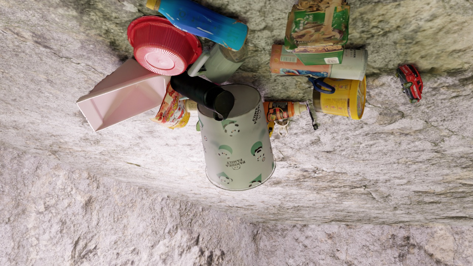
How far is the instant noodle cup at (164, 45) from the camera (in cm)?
86.1
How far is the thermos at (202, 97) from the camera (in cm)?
90.2
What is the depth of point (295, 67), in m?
0.756
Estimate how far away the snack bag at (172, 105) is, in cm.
107.6
